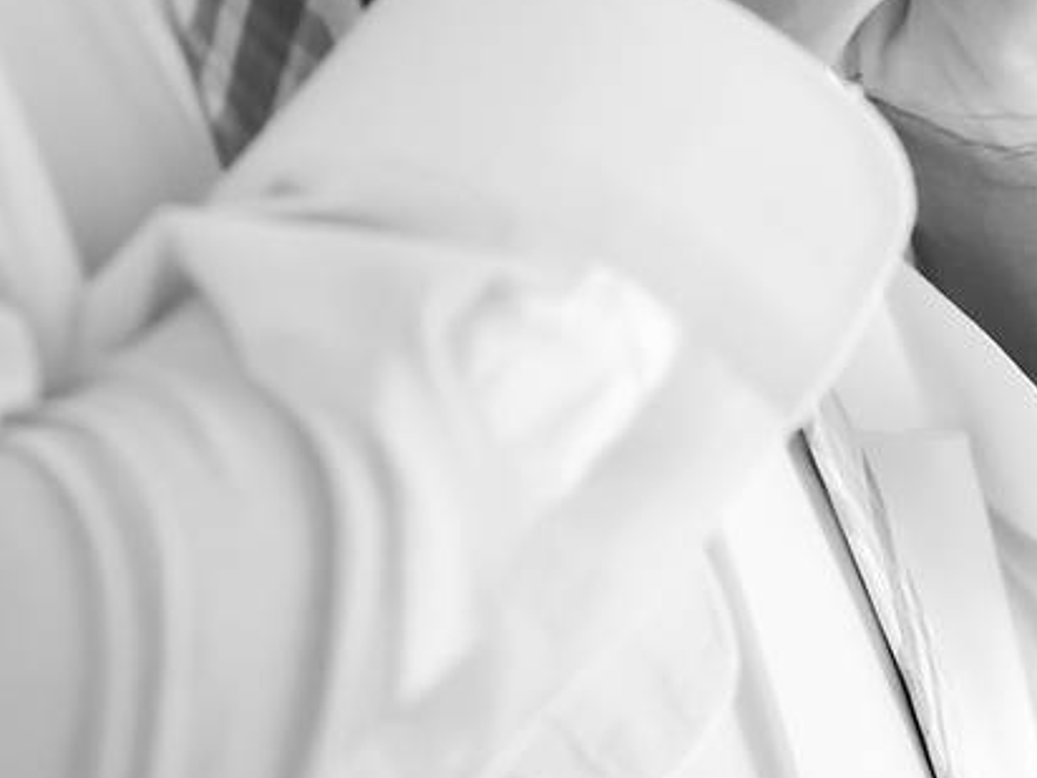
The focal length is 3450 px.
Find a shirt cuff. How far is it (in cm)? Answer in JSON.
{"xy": [610, 147], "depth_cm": 59.4}
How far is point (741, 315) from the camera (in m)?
0.596
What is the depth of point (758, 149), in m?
0.606
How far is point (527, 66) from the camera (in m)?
0.597
